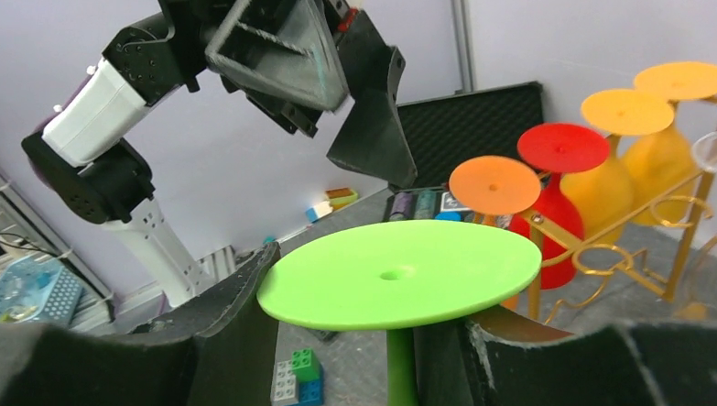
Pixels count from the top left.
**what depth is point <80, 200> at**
0.474 m

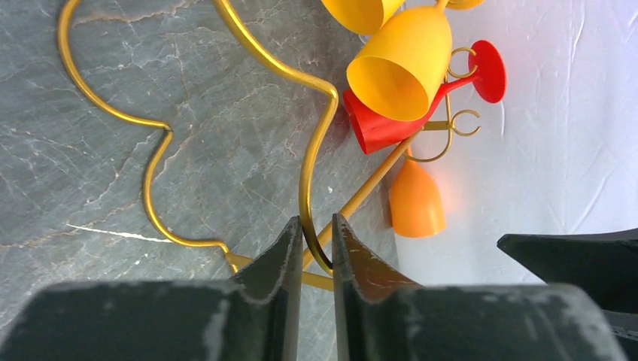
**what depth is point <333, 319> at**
0.413 m

